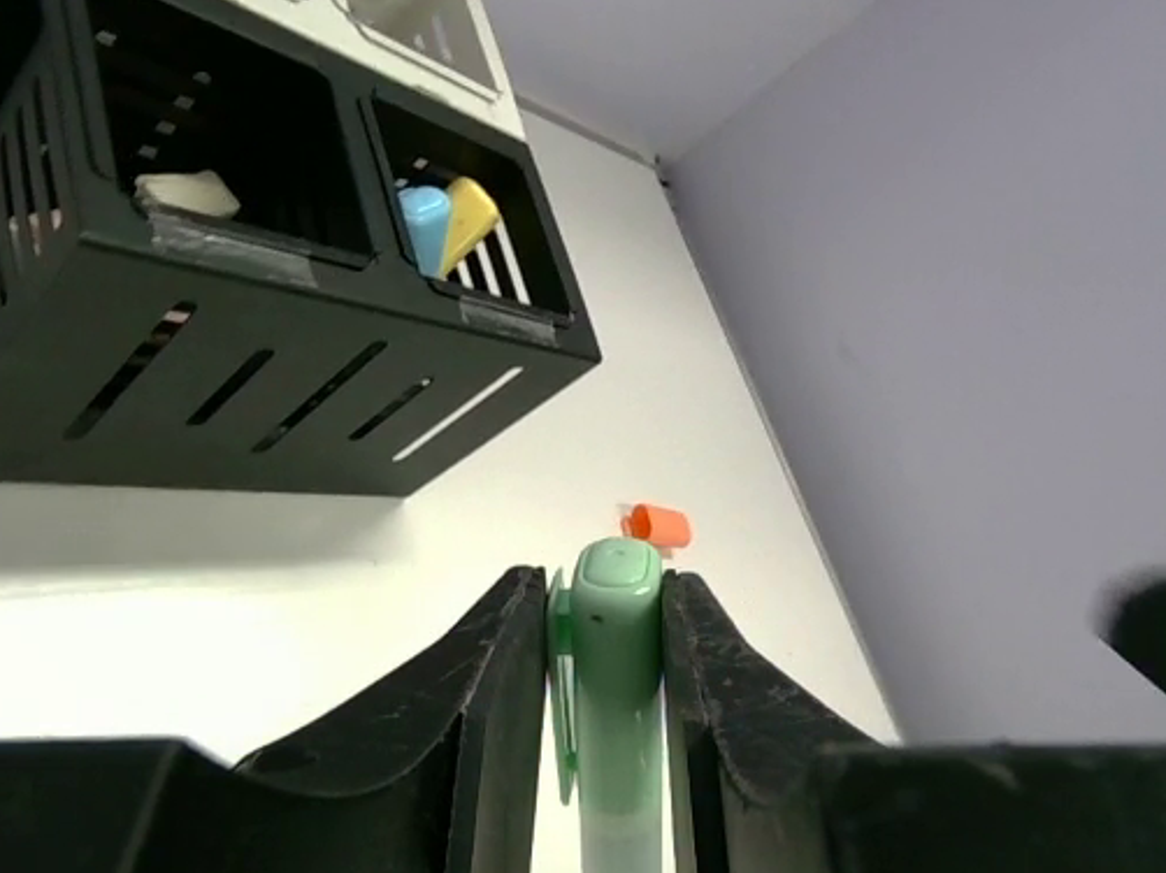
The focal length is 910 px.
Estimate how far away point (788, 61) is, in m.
0.798
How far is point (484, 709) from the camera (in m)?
0.092
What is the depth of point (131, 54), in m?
0.264
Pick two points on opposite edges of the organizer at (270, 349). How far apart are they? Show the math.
True size ≈ 16.0 cm
Edge pixels: (236, 486), (254, 15)
Apparent size = sqrt((254 - 236)^2 + (486 - 15)^2) = 471 px
